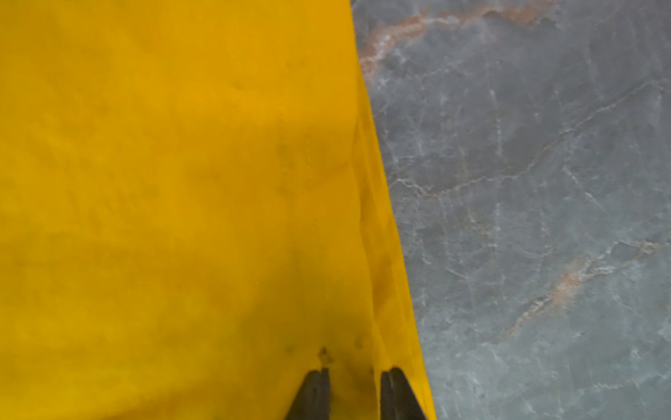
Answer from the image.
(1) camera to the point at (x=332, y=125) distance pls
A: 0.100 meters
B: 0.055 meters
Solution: A
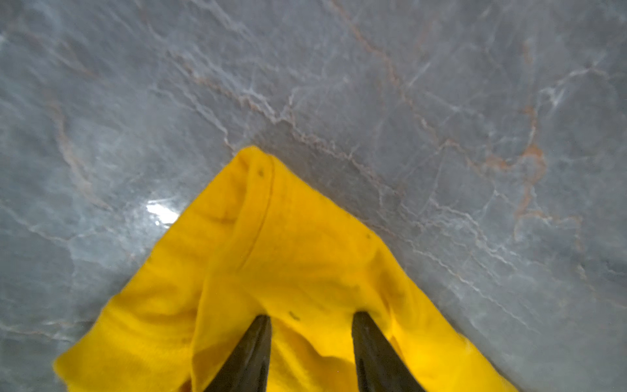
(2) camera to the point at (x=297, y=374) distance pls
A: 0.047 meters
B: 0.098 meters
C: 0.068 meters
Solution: B
